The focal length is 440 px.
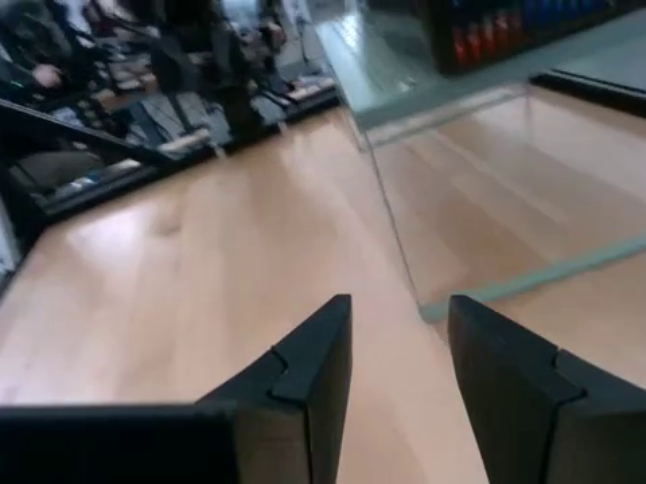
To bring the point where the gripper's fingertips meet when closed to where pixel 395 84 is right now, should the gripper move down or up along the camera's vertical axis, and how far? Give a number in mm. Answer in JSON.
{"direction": "up", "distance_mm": 100}

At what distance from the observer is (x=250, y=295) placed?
389 millimetres

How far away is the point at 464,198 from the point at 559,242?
105 mm

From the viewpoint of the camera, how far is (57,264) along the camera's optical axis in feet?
1.931

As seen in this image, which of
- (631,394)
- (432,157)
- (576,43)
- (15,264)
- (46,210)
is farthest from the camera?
(46,210)

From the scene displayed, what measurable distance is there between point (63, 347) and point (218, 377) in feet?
0.633

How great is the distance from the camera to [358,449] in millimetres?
238

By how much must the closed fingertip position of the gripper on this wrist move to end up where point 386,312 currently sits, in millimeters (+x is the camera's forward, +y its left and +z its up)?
(206, -26, -33)

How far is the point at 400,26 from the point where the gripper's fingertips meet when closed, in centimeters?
16.7

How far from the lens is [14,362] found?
436mm

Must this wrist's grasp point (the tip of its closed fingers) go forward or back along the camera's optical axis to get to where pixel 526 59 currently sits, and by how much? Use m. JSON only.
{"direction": "forward", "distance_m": 0.090}

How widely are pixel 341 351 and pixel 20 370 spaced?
0.448m

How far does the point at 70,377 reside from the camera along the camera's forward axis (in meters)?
0.385

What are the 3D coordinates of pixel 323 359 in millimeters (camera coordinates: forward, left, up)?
(70, 0, -19)

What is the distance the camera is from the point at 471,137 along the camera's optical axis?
482mm

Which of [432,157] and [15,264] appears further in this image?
[15,264]

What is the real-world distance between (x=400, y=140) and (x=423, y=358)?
33.7cm

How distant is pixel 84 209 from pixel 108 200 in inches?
1.53

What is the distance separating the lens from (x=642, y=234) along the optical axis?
0.283 m

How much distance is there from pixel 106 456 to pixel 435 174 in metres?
0.437

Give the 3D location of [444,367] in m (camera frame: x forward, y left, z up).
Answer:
(0.259, -0.074, -0.076)

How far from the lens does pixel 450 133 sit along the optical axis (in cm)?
50.6

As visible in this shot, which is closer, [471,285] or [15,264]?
[471,285]

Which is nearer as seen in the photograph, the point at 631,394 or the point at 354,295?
the point at 631,394

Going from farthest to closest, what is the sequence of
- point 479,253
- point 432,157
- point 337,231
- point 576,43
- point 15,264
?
point 15,264 → point 432,157 → point 337,231 → point 479,253 → point 576,43

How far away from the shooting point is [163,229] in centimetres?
56.5

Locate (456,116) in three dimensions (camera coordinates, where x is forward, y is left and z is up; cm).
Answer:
(54.0, -17.0, 15.9)
